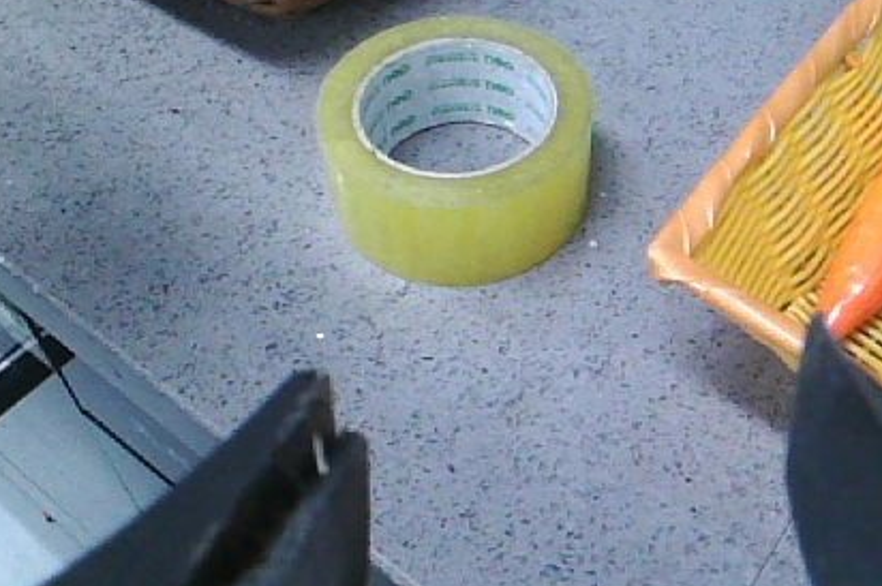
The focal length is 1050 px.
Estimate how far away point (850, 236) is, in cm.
39.5
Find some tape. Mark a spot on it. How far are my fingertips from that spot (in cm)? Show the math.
Where the fingertips would meet: at (577, 439), depth ≈ 11.7 cm
Tape: at (474, 227), depth ≈ 39.1 cm
Ahead = object depth − fingertip depth = 39.1 − 11.7 = 27.4 cm
Right of the fingertips ≈ -3.1 cm
Down from the fingertips ≈ -0.3 cm
Distance = √(ahead² + right² + down²) = √(27.4² + (-3.1)² + (-0.3)²) = 27.6 cm
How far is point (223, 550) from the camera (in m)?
0.08
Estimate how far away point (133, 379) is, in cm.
39.3
